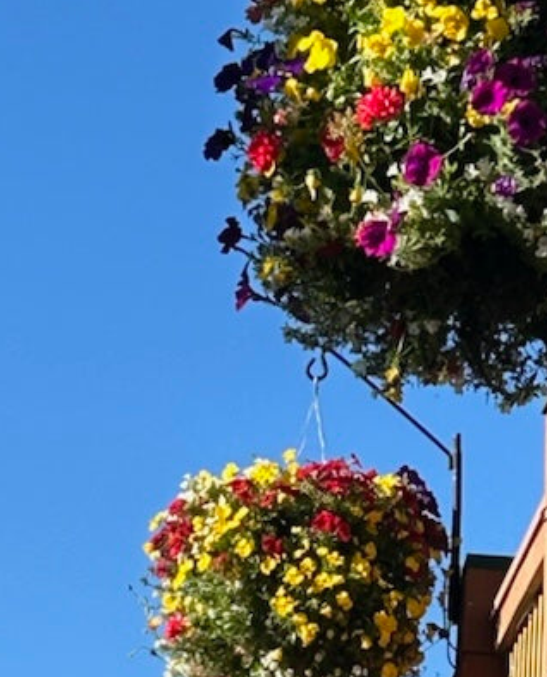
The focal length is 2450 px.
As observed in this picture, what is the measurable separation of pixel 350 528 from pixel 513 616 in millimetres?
883

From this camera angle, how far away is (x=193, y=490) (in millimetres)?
7041

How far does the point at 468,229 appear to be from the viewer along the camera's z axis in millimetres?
3661

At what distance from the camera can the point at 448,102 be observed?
365cm

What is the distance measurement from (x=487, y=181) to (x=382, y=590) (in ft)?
10.4

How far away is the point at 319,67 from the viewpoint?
12.5 ft

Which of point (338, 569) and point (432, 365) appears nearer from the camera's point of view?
point (432, 365)

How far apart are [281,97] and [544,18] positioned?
43 cm

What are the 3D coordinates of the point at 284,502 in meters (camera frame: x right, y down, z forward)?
(0.03, 0.46, 6.84)

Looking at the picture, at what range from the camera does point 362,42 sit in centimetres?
376

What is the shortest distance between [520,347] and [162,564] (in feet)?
11.4

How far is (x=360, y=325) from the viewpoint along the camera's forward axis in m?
3.86

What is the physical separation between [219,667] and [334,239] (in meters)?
3.55

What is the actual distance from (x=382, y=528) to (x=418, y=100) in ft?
10.4

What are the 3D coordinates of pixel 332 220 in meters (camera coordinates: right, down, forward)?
(0.09, -0.18, 3.75)

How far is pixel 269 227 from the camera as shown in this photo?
3.87 m

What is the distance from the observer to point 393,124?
3.68m

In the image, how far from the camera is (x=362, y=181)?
12.2ft

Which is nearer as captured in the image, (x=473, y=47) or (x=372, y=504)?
(x=473, y=47)

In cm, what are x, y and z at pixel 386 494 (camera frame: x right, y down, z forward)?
(31, 43, 681)

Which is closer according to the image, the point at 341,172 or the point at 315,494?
the point at 341,172
